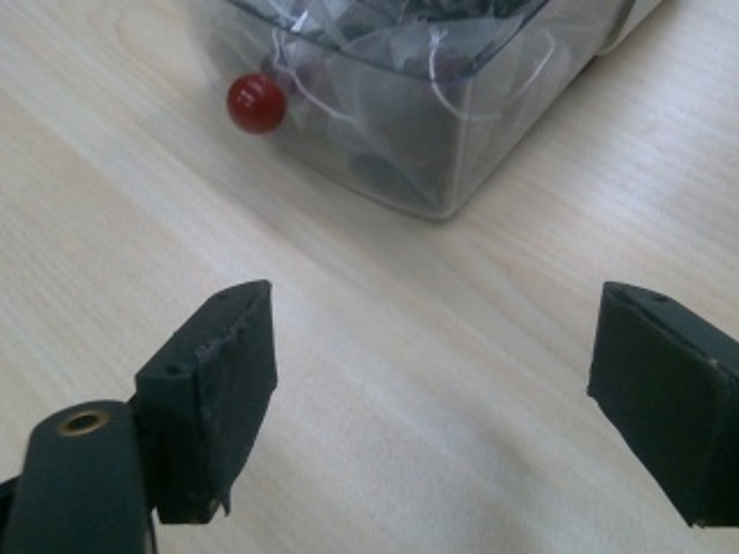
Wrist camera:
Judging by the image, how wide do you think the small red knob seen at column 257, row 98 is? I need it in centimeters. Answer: About 1.7 centimeters.
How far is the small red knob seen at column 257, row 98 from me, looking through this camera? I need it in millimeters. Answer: Estimated at 145 millimeters.
